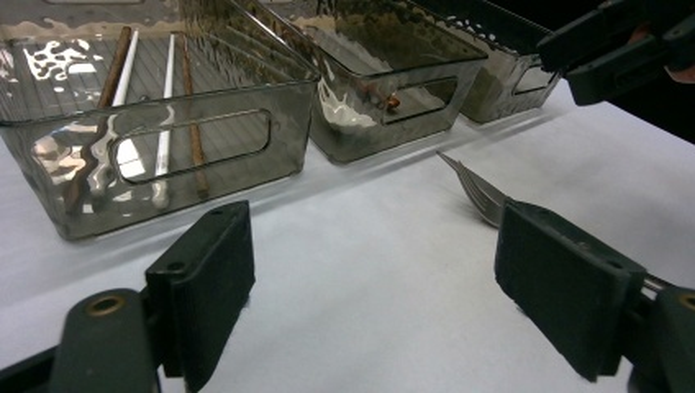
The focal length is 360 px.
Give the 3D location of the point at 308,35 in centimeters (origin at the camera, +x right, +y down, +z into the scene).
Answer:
(-4.9, -20.8, 45.4)

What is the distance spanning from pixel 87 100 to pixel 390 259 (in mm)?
260

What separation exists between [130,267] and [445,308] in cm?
17.4

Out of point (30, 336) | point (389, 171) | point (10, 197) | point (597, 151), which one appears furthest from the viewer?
point (597, 151)

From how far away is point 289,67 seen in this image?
0.24 metres

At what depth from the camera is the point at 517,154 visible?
1.150 feet

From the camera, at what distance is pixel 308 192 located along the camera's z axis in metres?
0.25

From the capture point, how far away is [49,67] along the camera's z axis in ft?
0.96

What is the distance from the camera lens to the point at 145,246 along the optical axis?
195mm

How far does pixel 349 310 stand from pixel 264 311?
0.04 meters

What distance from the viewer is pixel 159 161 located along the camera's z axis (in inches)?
9.21

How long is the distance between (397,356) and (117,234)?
0.17 m

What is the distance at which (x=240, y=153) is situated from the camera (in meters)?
0.26

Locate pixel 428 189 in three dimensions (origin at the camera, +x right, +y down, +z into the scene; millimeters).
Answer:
(65, -6, 283)

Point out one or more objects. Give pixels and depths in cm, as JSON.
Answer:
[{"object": "fork", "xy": [479, 192], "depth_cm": 28.7}]

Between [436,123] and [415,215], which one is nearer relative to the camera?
[415,215]

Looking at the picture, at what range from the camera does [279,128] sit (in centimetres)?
22.0

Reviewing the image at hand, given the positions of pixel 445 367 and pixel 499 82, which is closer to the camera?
pixel 445 367
